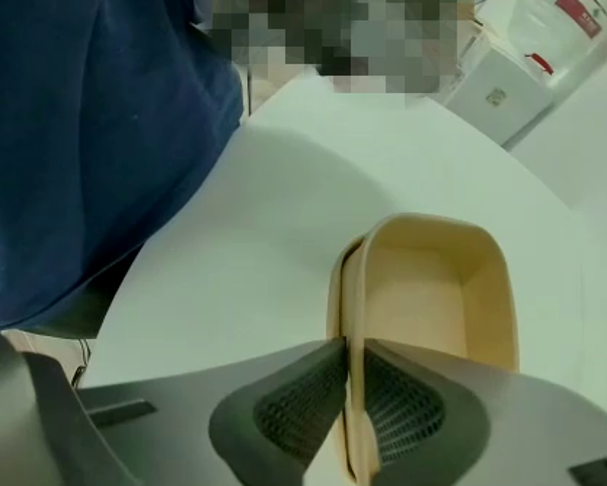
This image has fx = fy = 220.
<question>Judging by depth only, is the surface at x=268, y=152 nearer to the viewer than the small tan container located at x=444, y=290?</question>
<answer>no</answer>
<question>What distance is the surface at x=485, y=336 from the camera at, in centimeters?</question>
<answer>approximately 11.3 cm</answer>
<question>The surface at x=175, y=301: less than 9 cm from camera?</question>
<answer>no</answer>
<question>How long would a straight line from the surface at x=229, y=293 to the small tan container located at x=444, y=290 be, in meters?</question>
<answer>approximately 0.169 m</answer>
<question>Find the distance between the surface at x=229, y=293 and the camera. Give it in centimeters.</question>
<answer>approximately 18.4 cm</answer>
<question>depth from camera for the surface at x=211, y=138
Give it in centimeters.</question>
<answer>approximately 18.6 cm</answer>
